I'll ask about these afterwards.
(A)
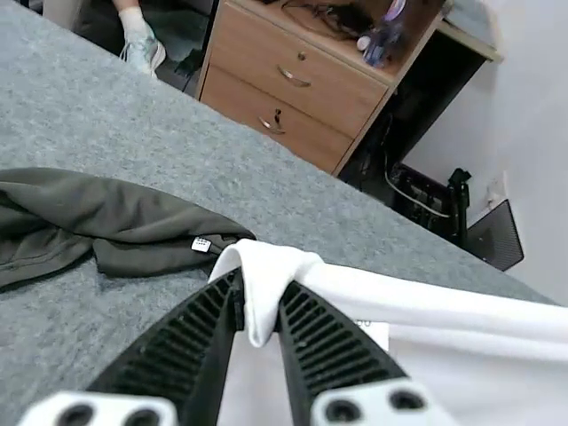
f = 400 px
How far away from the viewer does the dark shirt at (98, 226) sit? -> 335mm
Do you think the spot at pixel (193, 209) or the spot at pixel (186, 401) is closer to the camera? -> the spot at pixel (186, 401)
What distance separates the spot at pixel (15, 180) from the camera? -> 340mm
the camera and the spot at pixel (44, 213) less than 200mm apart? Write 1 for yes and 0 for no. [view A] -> 0
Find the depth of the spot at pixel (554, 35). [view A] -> 1145mm
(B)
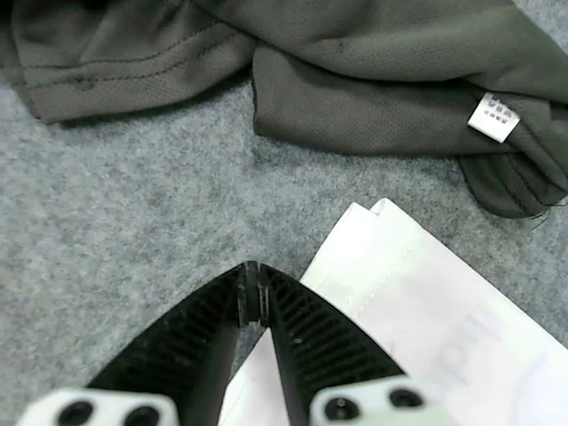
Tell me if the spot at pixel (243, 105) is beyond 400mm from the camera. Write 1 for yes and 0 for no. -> 0
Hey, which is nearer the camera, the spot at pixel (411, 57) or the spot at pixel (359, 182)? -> the spot at pixel (411, 57)
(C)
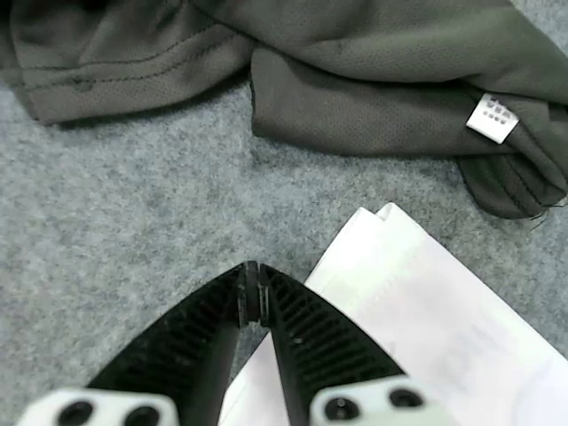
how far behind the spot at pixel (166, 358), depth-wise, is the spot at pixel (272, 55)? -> 49mm
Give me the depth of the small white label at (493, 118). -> 140mm
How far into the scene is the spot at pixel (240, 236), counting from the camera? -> 151mm
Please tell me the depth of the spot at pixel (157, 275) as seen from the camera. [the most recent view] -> 146mm
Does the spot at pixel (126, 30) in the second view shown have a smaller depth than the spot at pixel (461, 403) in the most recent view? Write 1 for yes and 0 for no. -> 1
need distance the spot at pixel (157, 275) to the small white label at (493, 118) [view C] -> 130mm
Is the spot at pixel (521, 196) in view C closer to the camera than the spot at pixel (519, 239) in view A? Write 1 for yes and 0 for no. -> 1
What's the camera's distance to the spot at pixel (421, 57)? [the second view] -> 134mm
